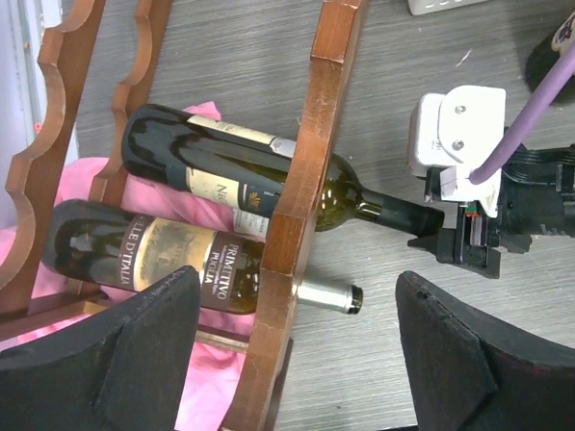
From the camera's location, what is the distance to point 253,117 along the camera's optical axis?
1.480 feet

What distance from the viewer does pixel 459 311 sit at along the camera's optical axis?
97mm

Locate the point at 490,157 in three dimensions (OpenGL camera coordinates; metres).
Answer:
(0.101, 0.029, -0.203)

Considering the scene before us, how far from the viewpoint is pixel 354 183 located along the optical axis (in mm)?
362

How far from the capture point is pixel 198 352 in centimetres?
42.5

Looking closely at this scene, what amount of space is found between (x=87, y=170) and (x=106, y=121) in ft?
0.197

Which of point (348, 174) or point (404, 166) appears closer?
point (348, 174)

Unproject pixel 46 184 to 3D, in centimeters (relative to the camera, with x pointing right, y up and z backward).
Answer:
(-18.4, 2.4, -32.5)

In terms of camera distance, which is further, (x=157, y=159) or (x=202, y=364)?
(x=202, y=364)

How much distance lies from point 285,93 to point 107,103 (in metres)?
0.196

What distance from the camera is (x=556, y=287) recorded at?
41.6 centimetres

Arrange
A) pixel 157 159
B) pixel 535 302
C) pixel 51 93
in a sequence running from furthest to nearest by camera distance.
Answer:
pixel 535 302
pixel 157 159
pixel 51 93

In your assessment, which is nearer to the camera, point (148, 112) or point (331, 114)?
point (331, 114)

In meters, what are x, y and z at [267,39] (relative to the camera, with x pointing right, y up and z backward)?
(-0.021, 0.190, -0.454)

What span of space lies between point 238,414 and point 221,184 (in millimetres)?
221

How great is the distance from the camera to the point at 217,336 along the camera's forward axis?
0.400 m

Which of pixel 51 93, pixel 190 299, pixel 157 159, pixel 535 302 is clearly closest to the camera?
pixel 190 299

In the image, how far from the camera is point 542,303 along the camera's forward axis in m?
0.417

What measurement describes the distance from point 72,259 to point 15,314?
0.067 m

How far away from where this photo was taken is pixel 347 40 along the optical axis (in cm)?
18.2

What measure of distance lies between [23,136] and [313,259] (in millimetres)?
369

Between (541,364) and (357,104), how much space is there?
412 millimetres

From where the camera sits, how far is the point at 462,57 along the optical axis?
0.435m
